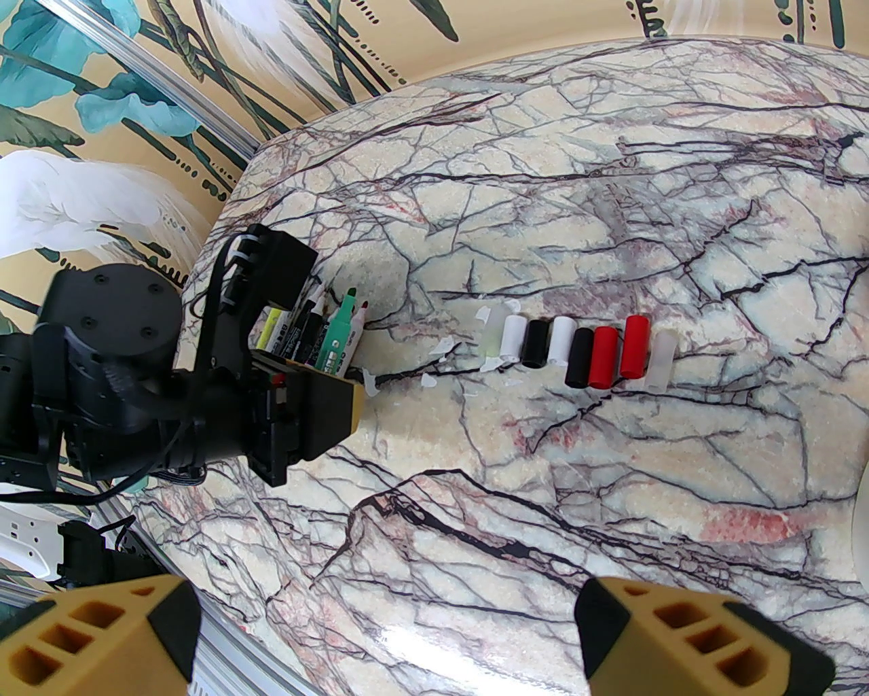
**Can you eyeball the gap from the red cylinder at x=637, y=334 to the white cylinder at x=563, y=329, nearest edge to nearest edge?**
1.4 inches

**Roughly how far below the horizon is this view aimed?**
50 degrees

